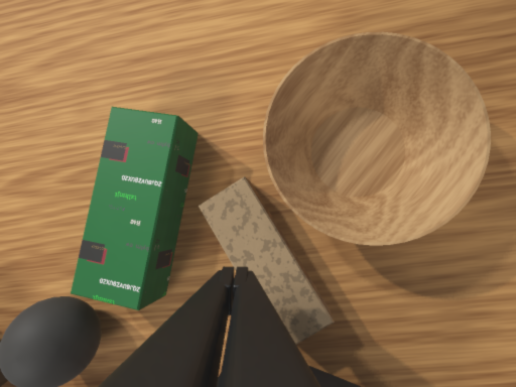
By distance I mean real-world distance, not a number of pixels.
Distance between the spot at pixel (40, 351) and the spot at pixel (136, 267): 5.3 centimeters
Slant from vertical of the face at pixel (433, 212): 35 deg
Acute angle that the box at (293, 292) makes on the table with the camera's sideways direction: 58 deg
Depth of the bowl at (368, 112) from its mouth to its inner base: 3.0 centimeters
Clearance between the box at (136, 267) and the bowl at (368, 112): 4.3 centimeters
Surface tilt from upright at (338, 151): 90 deg
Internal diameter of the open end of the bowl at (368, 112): 9.1 centimeters
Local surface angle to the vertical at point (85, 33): 90 deg
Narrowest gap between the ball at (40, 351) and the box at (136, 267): 0.8 centimeters
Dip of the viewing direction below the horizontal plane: 81 deg
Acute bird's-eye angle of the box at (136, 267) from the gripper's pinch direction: 80 deg
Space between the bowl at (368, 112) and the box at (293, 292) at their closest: 1.6 centimeters
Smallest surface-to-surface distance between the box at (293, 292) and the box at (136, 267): 1.5 centimeters
